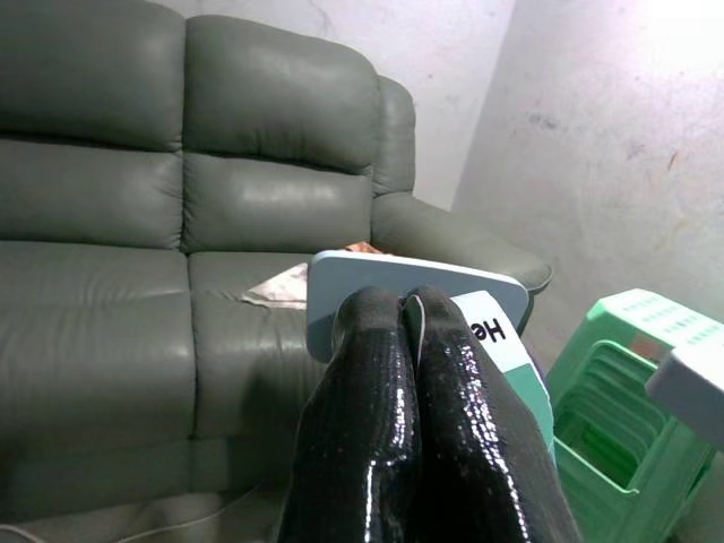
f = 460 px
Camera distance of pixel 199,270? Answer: About 39.6 inches.
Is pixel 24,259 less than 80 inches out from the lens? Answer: yes
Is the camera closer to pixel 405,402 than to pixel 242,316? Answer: yes
